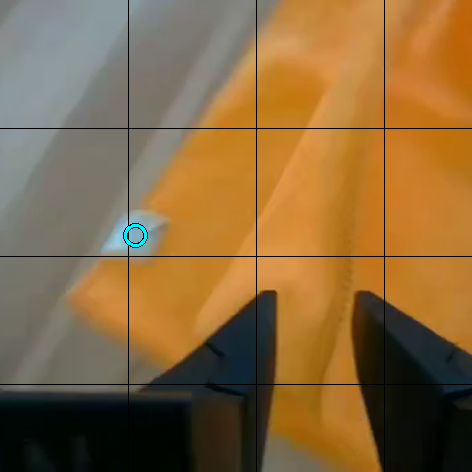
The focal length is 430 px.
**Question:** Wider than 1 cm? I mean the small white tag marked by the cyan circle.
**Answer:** Yes.

